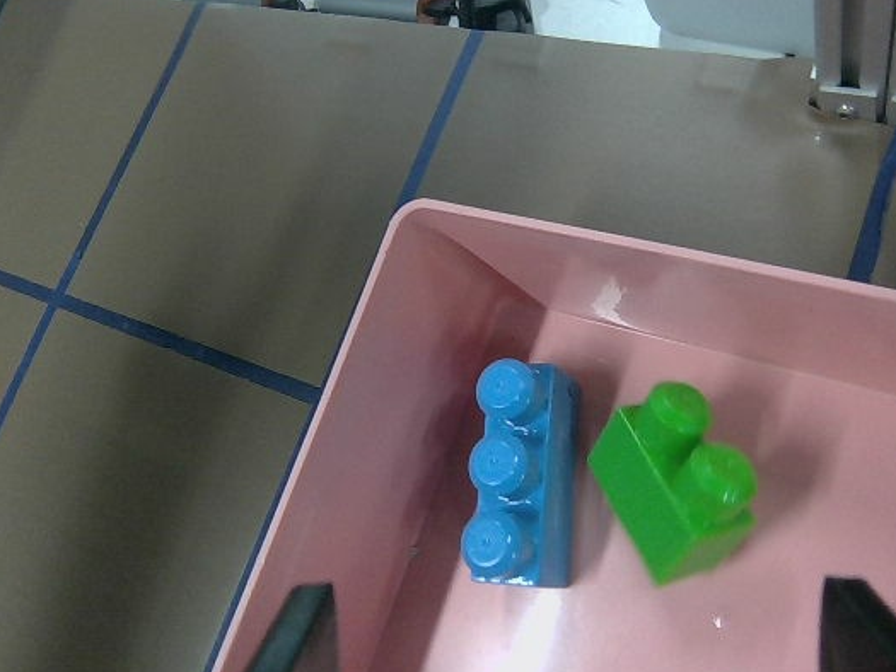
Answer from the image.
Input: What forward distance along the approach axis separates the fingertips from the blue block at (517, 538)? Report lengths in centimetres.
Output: 15.3 cm.
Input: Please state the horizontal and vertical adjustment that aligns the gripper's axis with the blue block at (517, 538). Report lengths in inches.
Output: Left 0.4 in / down 2.0 in.
